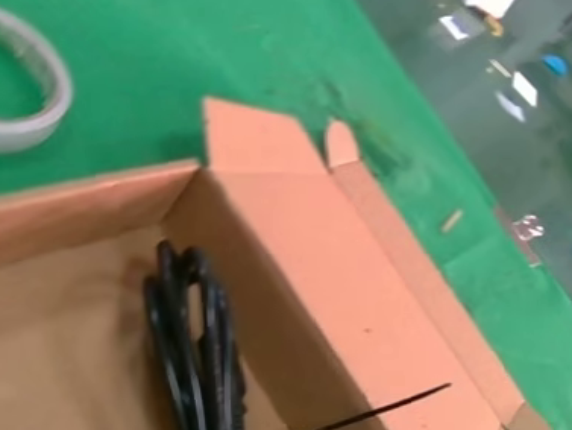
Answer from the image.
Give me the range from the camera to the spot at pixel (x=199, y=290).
Depth: 29 cm.

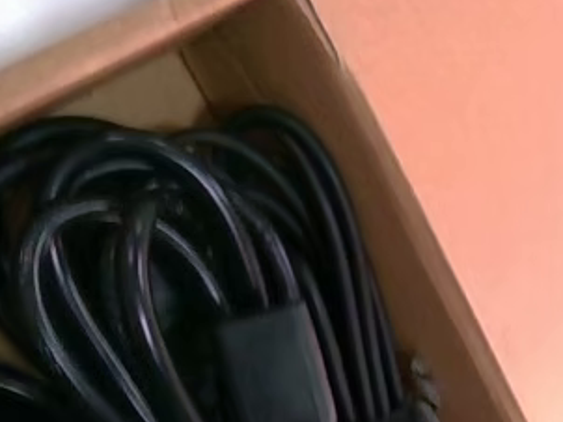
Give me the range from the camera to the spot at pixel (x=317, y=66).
Depth: 18 cm.

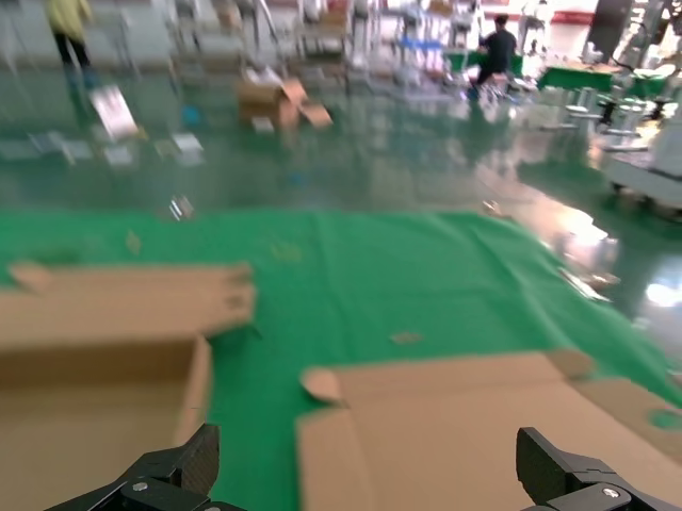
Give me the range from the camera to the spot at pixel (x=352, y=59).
Depth: 603 cm.

